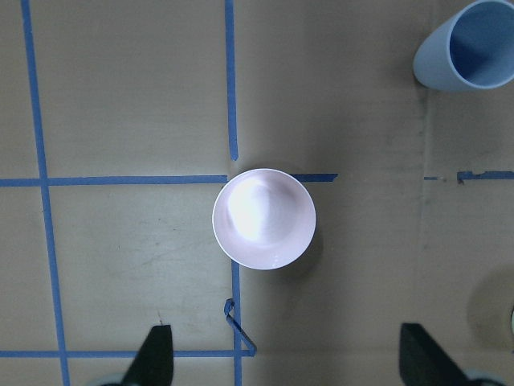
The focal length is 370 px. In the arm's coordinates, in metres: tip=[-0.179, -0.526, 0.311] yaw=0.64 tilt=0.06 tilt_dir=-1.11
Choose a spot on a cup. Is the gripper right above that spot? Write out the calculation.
Cup: pixel (467, 55)
Going straight down, the gripper lands at: (271, 200)
Gap right in the picture ≈ 0.219 m
Gap up in the picture ≈ 0.166 m
Picture right, in the arm's axes = (cos(yaw), sin(yaw)) = (cos(0.64), sin(0.64)) = (0.802, 0.597)
Picture up, in the arm's axes = (-sin(yaw), cos(yaw)) = (-0.597, 0.802)
Move = gap right × picture right + gap up × picture up = 0.219 × (0.802, 0.597) + 0.166 × (-0.597, 0.802) = (0.077, 0.264) m
Goal = tip + move = (-0.179, -0.526) + (0.077, 0.264) = (-0.102, -0.262) m
Distance to move = √(0.077² + 0.264²) = 0.275 m
Lined up (within 0.02 m)? 0.275 ≥ 0.02, so no
